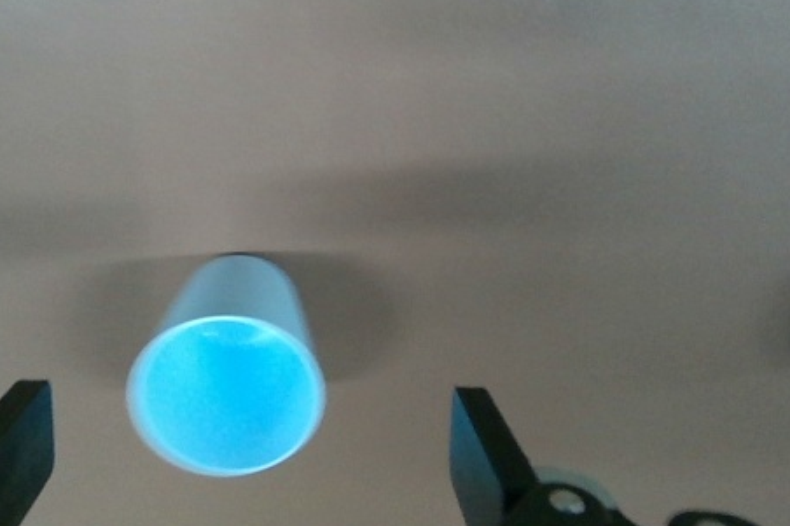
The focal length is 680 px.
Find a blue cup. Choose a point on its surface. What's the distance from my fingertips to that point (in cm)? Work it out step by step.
Where the fingertips would meet: pixel (253, 422), depth ≈ 16.4 cm
Blue cup: pixel (226, 387), depth ≈ 33.4 cm
Ahead = object depth - fingertip depth = 33.4 - 16.4 = 17.0 cm
Right of the fingertips ≈ -2.4 cm
Down from the fingertips ≈ 4.7 cm
Straight-line distance = sqrt(ahead^2 + right^2 + down^2) = sqrt(17.0^2 + (-2.4)^2 + 4.7^2) = 17.8 cm
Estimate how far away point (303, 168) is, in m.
0.337
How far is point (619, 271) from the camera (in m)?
0.356
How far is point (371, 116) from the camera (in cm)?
33.0
